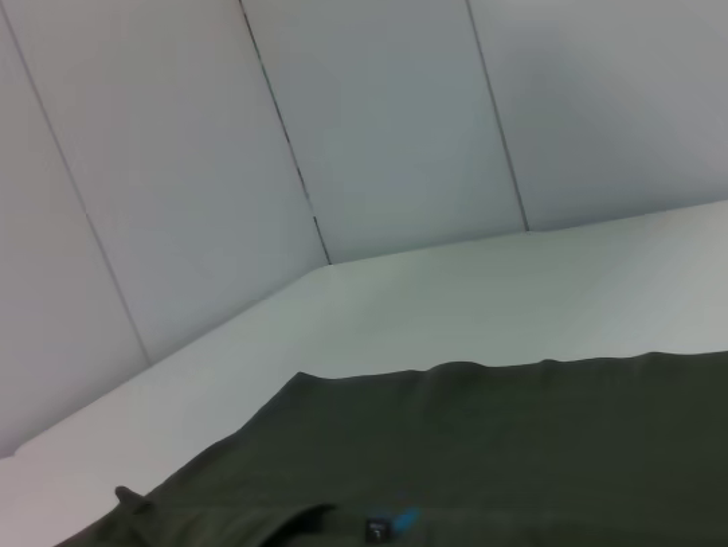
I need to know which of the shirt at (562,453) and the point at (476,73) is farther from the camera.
the point at (476,73)

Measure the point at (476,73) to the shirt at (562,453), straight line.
67.5 centimeters

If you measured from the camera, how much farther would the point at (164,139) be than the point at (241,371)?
21.2 centimeters

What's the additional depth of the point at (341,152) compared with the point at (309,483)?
66.5 centimeters

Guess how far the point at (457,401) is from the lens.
66.0 centimeters

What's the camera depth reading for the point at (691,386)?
55.5 centimeters

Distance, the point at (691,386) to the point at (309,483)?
28.1 centimeters

